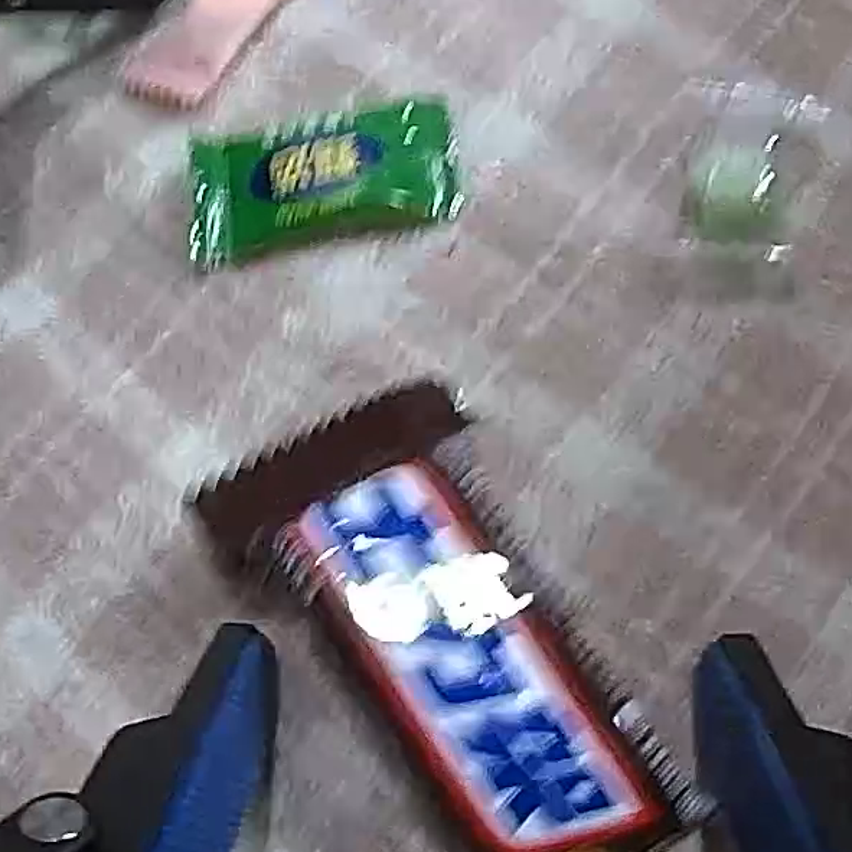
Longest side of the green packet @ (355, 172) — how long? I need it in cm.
4.5
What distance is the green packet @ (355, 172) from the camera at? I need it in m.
0.142
